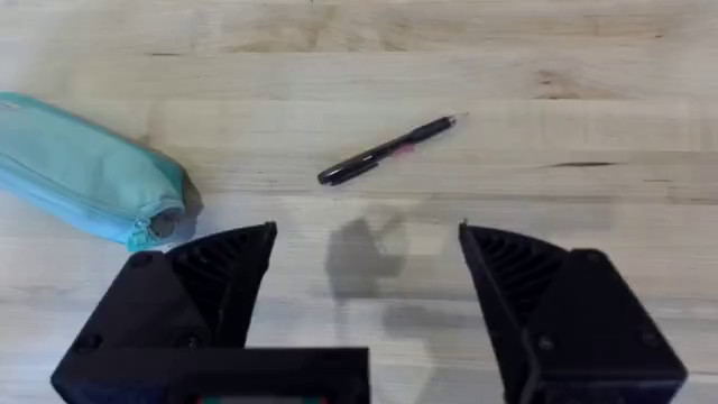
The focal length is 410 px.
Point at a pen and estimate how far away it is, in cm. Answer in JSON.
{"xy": [386, 150], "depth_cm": 36.7}
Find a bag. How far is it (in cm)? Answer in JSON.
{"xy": [91, 168], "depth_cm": 32.7}
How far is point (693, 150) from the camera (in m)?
0.35
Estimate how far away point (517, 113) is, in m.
0.37
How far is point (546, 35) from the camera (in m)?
0.37
